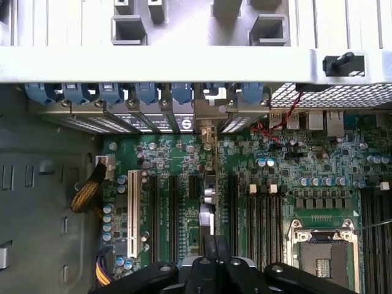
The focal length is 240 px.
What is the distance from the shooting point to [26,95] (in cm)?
14.7

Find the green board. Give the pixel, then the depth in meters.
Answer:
(165,152), 0.258 meters

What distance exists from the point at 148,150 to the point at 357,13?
309 mm

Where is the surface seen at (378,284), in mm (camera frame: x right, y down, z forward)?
(192, 141, 250)

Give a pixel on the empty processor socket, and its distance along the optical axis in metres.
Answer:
(321,250), 0.251 metres

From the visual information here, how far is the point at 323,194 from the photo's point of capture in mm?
255

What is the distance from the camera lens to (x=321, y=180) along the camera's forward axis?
0.256m

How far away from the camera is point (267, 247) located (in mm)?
251

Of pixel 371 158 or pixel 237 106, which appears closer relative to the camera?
pixel 237 106

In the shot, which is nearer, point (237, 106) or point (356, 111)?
point (237, 106)

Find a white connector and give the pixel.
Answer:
[132,212]

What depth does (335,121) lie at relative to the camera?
0.232 meters

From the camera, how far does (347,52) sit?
0.333ft

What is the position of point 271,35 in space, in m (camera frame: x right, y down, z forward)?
(0.085, -0.127, 0.266)

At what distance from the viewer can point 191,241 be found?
0.823ft

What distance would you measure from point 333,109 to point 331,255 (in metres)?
0.152

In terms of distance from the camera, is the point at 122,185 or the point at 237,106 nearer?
the point at 237,106

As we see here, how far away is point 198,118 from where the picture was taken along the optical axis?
15.1 cm

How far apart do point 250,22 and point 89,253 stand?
0.309 metres

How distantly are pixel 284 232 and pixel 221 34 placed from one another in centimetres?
23.5
